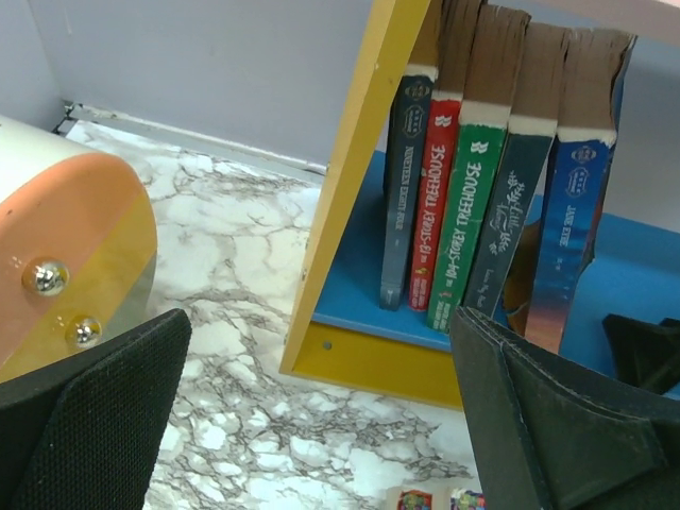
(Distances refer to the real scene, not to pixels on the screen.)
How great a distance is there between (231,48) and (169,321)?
0.482 metres

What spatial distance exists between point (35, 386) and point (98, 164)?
0.241 m

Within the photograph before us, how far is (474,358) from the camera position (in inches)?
4.78

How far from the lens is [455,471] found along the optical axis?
0.456m

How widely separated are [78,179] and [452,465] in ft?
1.362

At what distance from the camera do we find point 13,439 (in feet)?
0.218

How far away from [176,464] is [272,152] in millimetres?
412

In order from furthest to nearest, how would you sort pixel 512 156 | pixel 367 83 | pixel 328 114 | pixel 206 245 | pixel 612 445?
pixel 328 114 > pixel 206 245 > pixel 512 156 > pixel 367 83 > pixel 612 445

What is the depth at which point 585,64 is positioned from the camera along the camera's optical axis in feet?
0.826

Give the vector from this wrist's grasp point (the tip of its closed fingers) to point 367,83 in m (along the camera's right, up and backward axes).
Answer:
(0.019, 0.097, -0.058)

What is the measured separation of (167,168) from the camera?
0.591 metres

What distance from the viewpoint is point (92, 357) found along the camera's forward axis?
98 millimetres

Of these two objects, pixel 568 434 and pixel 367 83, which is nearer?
pixel 568 434

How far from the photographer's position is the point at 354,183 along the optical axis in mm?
239

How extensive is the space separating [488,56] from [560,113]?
0.170ft

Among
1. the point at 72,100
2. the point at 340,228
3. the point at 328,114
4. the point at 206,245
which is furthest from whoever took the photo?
the point at 72,100

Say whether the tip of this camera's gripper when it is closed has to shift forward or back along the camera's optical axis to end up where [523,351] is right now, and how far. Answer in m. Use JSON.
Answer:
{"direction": "back", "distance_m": 0.047}

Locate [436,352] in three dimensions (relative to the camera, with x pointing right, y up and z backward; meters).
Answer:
(0.107, -0.108, -0.512)

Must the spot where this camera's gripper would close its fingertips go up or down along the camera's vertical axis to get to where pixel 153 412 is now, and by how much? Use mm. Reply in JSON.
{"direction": "down", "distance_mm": 20}

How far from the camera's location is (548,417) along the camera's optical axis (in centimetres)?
8.0

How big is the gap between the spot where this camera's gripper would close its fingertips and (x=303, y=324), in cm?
23.1

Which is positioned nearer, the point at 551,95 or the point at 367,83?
the point at 367,83

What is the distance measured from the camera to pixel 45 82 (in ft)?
1.940

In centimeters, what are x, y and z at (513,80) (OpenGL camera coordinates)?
(9.2, 9.2, -24.3)

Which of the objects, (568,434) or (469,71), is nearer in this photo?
(568,434)

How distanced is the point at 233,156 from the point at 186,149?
62 mm

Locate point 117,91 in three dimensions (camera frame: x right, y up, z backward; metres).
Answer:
(-0.296, 0.217, -0.611)
